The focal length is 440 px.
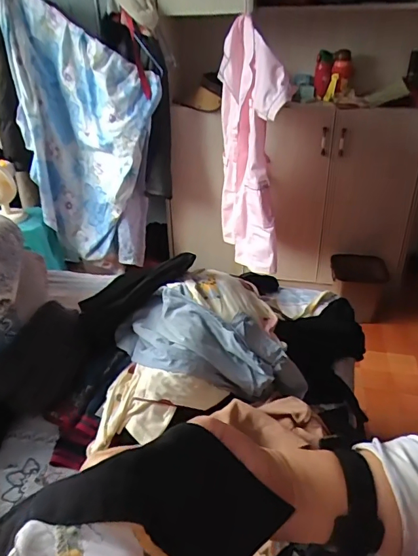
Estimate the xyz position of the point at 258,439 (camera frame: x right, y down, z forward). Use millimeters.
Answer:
(81, 265, 720)

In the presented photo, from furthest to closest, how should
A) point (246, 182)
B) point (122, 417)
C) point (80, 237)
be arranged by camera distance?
point (80, 237) → point (246, 182) → point (122, 417)

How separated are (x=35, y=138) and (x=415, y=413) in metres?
1.83

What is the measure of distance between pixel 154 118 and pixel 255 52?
611mm

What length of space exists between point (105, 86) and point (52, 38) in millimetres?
309

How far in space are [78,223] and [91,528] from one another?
1.96 m

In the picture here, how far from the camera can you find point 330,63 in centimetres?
174.6

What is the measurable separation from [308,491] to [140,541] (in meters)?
0.13

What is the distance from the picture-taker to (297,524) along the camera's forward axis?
0.992ft

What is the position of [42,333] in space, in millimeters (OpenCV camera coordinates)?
(-358, 119, 949)

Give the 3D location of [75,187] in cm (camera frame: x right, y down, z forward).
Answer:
(-60.3, -41.0, 198.8)

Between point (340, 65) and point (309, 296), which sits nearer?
point (309, 296)

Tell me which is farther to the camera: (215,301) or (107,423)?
(215,301)

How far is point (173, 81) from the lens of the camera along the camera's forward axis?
184.8 cm

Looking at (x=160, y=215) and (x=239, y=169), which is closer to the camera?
(x=239, y=169)

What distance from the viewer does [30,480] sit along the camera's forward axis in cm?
78.5

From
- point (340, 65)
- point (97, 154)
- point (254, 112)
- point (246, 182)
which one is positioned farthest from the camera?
point (97, 154)

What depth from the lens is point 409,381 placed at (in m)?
1.61

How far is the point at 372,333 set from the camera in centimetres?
181.1

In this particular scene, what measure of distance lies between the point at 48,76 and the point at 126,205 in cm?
62.5

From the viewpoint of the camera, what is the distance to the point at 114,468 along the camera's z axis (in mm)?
241

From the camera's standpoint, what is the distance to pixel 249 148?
4.627ft

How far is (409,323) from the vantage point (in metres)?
1.83
